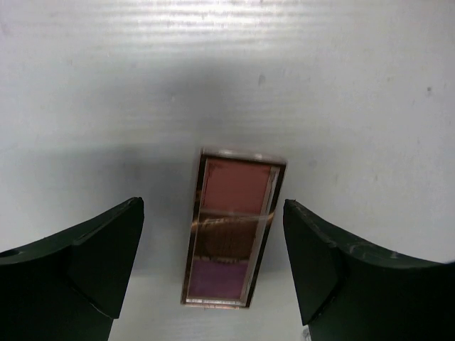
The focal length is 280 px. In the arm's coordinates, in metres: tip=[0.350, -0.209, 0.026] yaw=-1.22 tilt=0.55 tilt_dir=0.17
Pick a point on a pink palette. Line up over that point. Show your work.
Pink palette: at (230, 226)
Where the gripper would land: (211, 200)
Error right in the picture ~ 0.011 m
Error up in the picture ~ -0.018 m
Picture right, in the arm's axes = (cos(yaw), sin(yaw)) = (cos(-1.22), sin(-1.22)) = (0.344, -0.939)
Picture up, in the arm's axes = (-sin(yaw), cos(yaw)) = (0.939, 0.344)
Move = error right * picture right + error up * picture up = 0.011 * (0.344, -0.939) + (-0.018) * (0.939, 0.344) = (-0.013, -0.017) m
Target = tip + move = (0.350, -0.209) + (-0.013, -0.017) = (0.337, -0.226) m
Distance to move = sqrt((-0.013)**2 + (-0.017)**2) = 0.021 m
Lined up already (within 0.02 m)? 0.021 >= 0.02, so no
